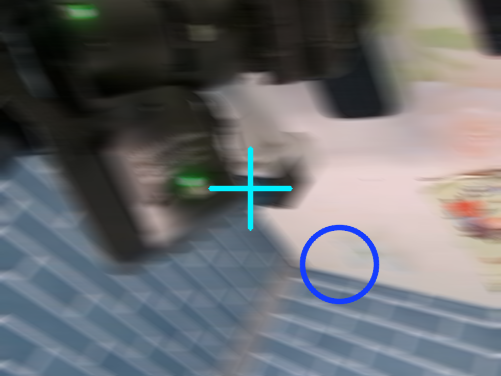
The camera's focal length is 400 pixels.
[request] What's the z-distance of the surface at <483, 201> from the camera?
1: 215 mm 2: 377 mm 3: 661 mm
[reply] 2
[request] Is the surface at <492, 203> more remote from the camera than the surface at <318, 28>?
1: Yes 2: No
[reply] 1
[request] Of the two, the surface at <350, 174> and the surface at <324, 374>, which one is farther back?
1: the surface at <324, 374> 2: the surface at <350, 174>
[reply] 1
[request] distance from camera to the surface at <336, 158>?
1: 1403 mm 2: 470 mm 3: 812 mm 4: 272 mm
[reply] 2
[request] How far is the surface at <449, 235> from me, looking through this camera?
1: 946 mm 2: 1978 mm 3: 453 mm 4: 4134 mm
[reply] 3
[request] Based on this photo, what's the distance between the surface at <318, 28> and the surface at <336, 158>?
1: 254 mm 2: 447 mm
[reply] 1
